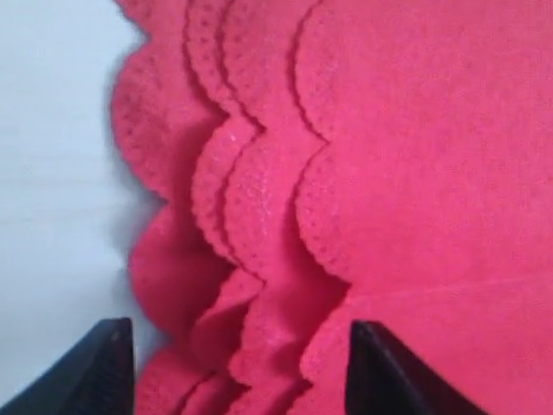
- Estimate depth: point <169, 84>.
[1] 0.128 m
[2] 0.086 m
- [1] 0.128 m
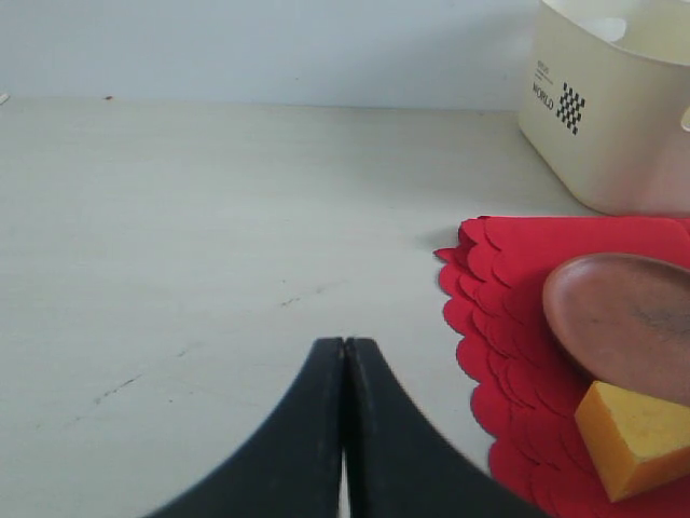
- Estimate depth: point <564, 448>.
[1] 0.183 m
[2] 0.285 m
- [2] 0.285 m
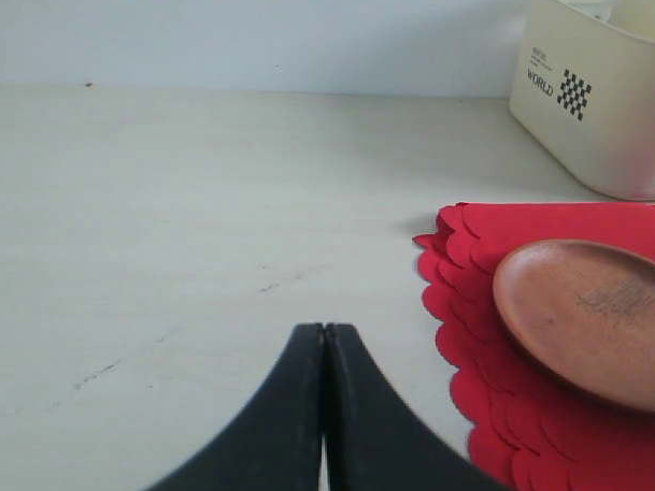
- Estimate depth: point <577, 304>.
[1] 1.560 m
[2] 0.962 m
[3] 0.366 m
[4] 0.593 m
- [3] 0.366 m
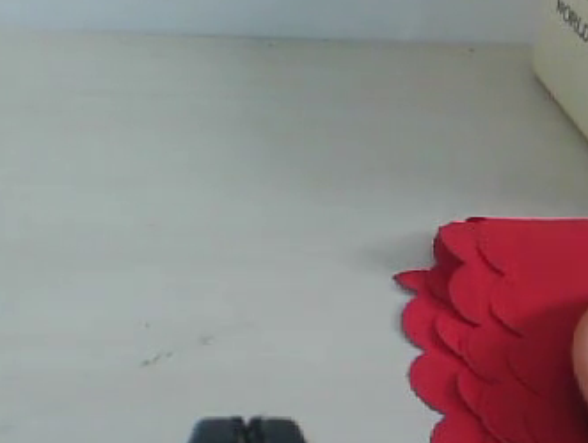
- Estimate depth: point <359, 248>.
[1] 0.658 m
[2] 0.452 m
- [2] 0.452 m
